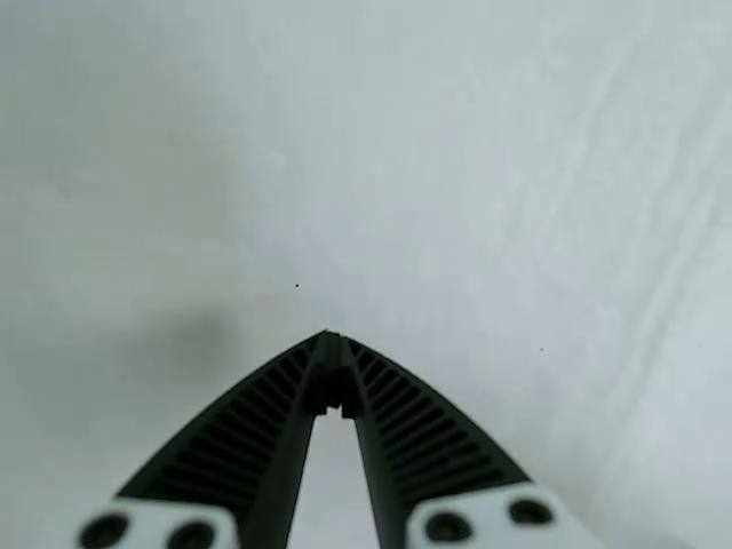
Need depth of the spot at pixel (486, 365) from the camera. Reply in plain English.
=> The spot at pixel (486, 365) sits 17.7 cm from the camera.
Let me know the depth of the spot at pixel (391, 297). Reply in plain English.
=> Along the camera's viewing axis, the spot at pixel (391, 297) is 16.8 cm out.
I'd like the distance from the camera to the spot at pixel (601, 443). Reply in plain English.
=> The z-distance from the camera to the spot at pixel (601, 443) is 18.9 cm.
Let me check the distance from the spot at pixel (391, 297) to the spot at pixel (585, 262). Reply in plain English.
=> The spot at pixel (391, 297) and the spot at pixel (585, 262) are 6.1 cm apart.
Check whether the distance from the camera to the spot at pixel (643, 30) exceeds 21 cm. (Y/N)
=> N
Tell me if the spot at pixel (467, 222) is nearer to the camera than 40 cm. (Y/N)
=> Y
